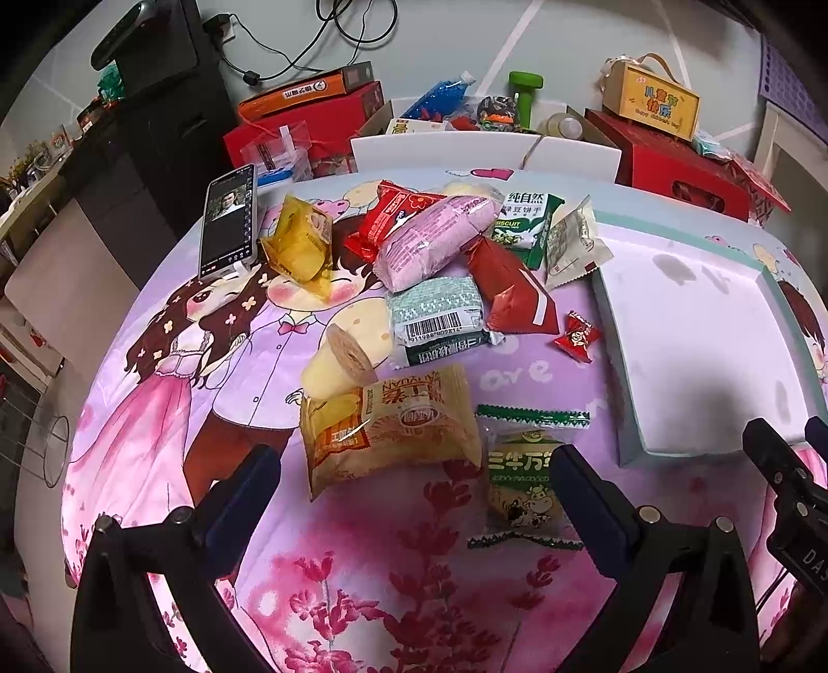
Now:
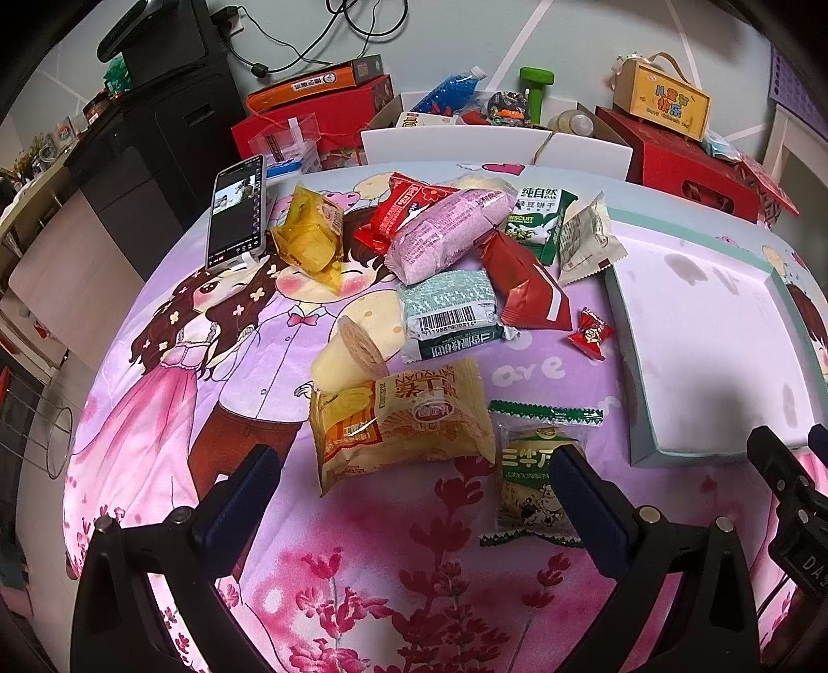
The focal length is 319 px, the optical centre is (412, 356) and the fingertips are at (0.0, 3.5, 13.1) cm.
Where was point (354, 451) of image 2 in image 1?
[343, 456]
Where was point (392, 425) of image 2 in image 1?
[379, 431]
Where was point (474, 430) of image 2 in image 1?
[460, 434]
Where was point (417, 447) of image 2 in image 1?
[405, 451]
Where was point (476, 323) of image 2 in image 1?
[462, 329]
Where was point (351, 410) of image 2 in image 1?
[339, 416]
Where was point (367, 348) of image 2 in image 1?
[355, 355]
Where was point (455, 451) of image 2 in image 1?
[442, 455]
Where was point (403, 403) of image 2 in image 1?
[390, 408]
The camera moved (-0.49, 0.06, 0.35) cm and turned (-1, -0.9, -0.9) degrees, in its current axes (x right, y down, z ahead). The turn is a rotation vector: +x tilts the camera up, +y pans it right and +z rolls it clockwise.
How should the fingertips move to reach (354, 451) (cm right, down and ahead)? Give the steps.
In image 1: (343, 456)
Lens distortion: small
Without the rotation = (343, 456) rotated by (1, 0.9, 0.9) degrees = (347, 449)
Shift in x = 347 - 354 = -7 px, too small to triangulate
Depth by eye ~ 14.6 cm
Right of the camera ~ -2.8 cm
Down from the camera ~ 4.5 cm
Offset = (right, down, depth) - fingertips = (-2.8, 4.5, 14.6) - (0.0, 3.5, 13.1) = (-2.8, 1.0, 1.5) cm
Between the fingers? maybe
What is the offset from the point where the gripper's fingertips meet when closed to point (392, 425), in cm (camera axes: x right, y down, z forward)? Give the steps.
In image 1: (379, 431)
Lens distortion: small
Without the rotation = (379, 431) rotated by (1, 0.9, 0.9) degrees = (383, 425)
Shift in x = 383 - 392 = -9 px, too small to triangulate
Depth by eye ~ 14.4 cm
Right of the camera = (x - centre x) * depth / focal length = (392 - 412) * 14.4 / 319 = -0.9 cm
Down from the camera = (y - centre y) * depth / focal length = (425 - 356) * 14.4 / 319 = 3.1 cm
Offset = (right, down, depth) - fingertips = (-0.9, 3.1, 14.4) - (0.0, 3.5, 13.1) = (-0.9, -0.4, 1.3) cm
Between the fingers? maybe
